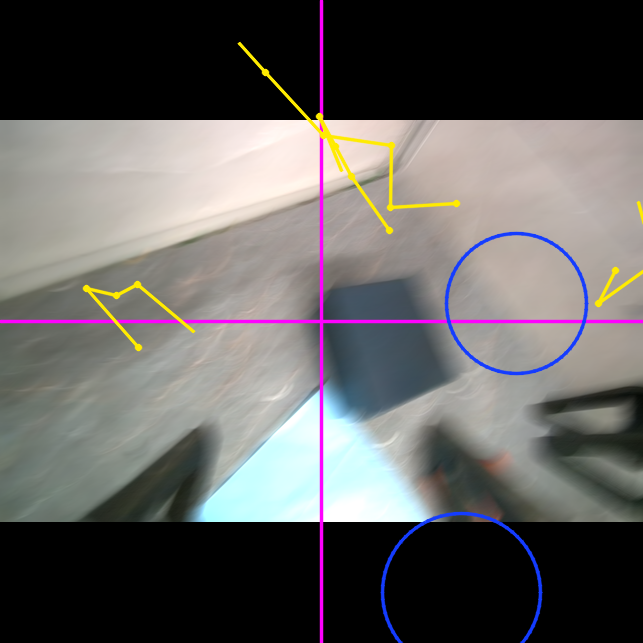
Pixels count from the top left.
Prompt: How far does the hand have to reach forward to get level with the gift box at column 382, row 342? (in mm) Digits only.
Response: 139

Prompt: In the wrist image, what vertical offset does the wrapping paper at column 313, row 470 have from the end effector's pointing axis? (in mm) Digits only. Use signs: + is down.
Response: 163

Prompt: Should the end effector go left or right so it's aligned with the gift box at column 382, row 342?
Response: right

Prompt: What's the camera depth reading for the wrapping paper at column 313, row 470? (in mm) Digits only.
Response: 242

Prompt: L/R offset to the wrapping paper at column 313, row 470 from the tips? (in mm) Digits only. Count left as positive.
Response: 8

